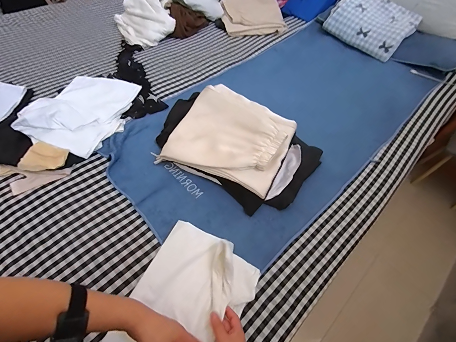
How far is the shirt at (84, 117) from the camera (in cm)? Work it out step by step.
Edge pixels: (11, 126), (141, 87)
Physical size ≈ 44.1 cm
Size in the image = √((141 - 11)² + (126 - 87)²) = 136 px
Focal length ≈ 250 px
Depth = focal length · physical size / size in the image = 250 · 44.1 / 136 = 81.1 cm
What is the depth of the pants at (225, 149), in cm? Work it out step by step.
Edge pixels: (168, 137), (291, 178)
Physical size ≈ 38.6 cm
Size in the image = √((291 - 168)² + (178 - 137)²) = 130 px
Depth = focal length · physical size / size in the image = 250 · 38.6 / 130 = 74.2 cm
